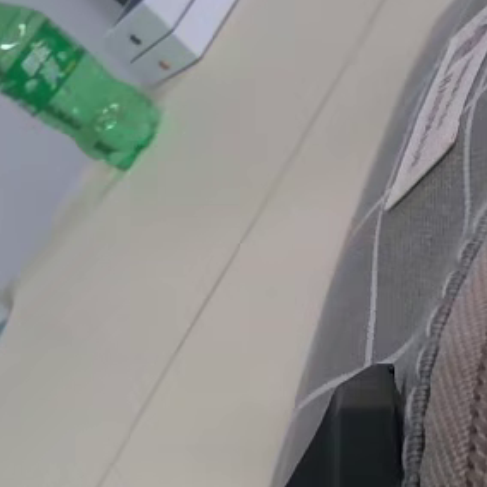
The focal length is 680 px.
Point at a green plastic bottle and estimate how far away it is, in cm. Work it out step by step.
Location: (28, 59)
Edge pixels: (13, 98), (64, 33)
Span in pixels = sqrt((64 - 13)^2 + (98 - 33)^2) = 83 px
Real span ≈ 5.5 cm
Depth = focal length * real span / span in pixels = 680 * 5.5 / 83 = 45.1 cm
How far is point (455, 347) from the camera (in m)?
0.07
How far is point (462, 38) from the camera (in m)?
0.17
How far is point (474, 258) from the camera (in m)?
0.08
